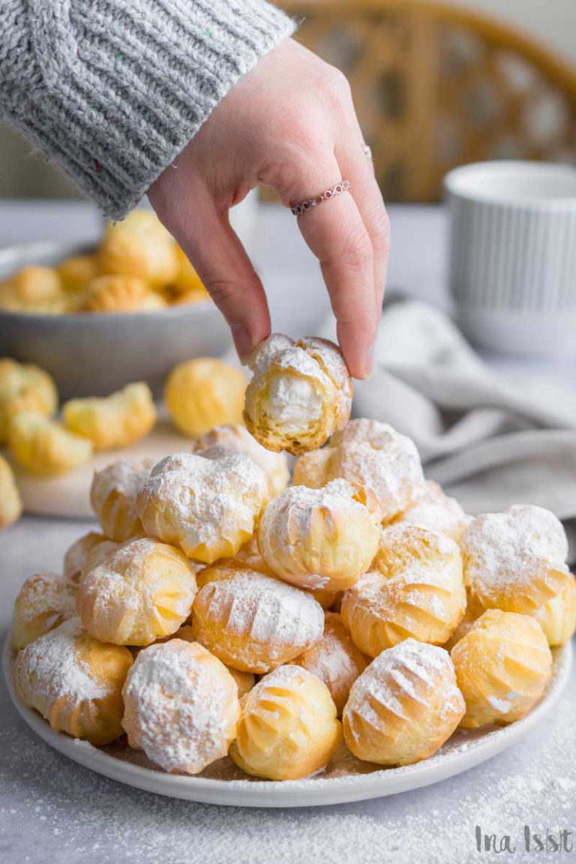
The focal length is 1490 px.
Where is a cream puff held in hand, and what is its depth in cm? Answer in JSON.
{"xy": [297, 393], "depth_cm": 48.1}
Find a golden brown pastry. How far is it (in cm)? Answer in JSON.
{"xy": [180, 706], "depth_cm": 43.5}
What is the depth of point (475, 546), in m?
0.485
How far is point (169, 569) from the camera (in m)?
0.458
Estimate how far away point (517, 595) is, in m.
0.476
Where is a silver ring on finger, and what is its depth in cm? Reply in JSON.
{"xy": [320, 198], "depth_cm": 47.0}
